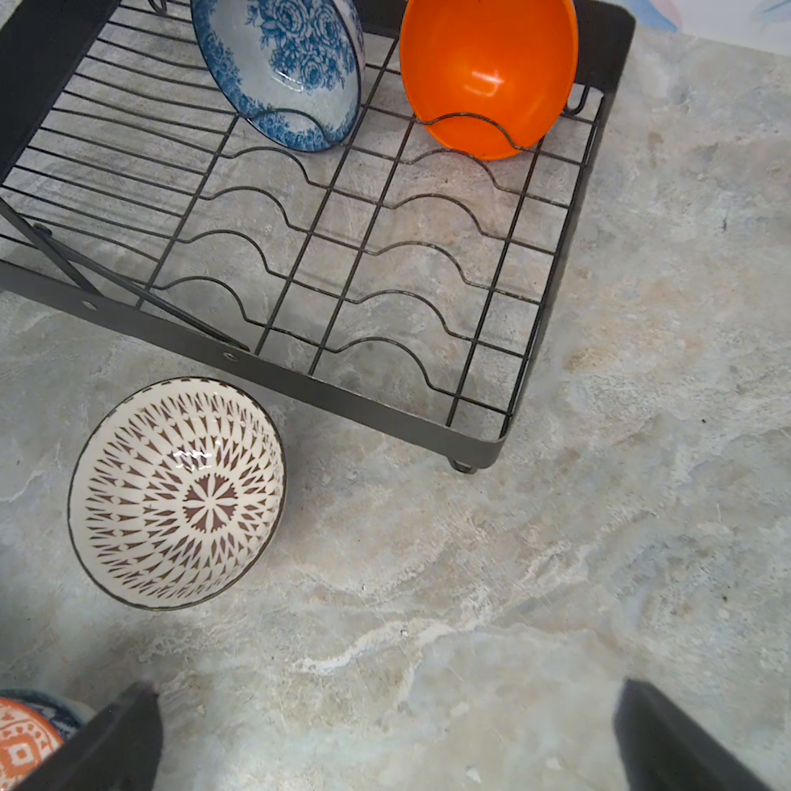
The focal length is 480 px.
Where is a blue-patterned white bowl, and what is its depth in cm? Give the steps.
Pixel: (280, 49)
Edge pixels: (212, 75), (360, 75)
Size in the image = 360 - 212 = 148 px
Physical size ≈ 10.4 cm
Distance = focal length · physical size / size in the image = 480 · 10.4 / 148 = 33.7 cm
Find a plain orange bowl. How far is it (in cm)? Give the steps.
Pixel: (486, 55)
Edge pixels: (403, 79), (573, 79)
Size in the image = 573 - 403 = 170 px
Physical size ≈ 10.9 cm
Distance = focal length · physical size / size in the image = 480 · 10.9 / 170 = 30.8 cm
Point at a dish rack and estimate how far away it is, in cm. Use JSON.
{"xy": [352, 274], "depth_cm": 32.9}
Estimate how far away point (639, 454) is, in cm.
29.6
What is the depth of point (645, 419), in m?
0.301
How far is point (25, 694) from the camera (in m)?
0.226
